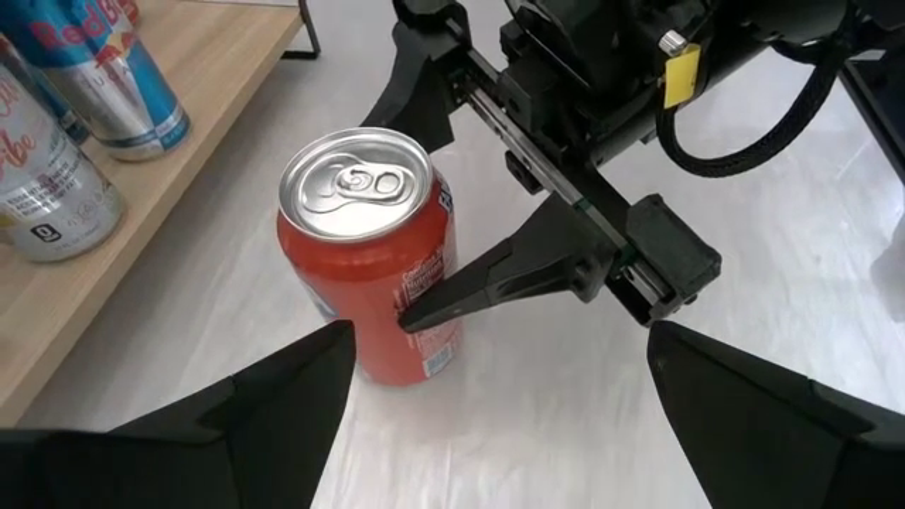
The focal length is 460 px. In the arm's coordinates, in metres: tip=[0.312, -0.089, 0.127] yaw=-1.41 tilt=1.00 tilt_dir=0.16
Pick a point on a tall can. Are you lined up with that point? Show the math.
Tall can: at (61, 202)
Where the gripper would land if it went straight down: (481, 472)
Gap right in the image ~ -0.200 m
Gap up in the image ~ 0.102 m
Image right, in the arm's axes = (cos(yaw), sin(yaw)) = (cos(-1.41), sin(-1.41)) = (0.160, -0.987)
Image up, in the arm's axes = (-sin(yaw), cos(yaw)) = (0.987, 0.160)
Move = gap right * image right + gap up * image up = -0.200 * (0.160, -0.987) + 0.102 * (0.987, 0.160) = (0.069, 0.214) m
Target = tip + move = (0.312, -0.089) + (0.069, 0.214) = (0.381, 0.125) m
Distance to move = sqrt(0.069**2 + 0.214**2) = 0.225 m
Lined up (within 0.02 m)? 0.225 >= 0.02, so no
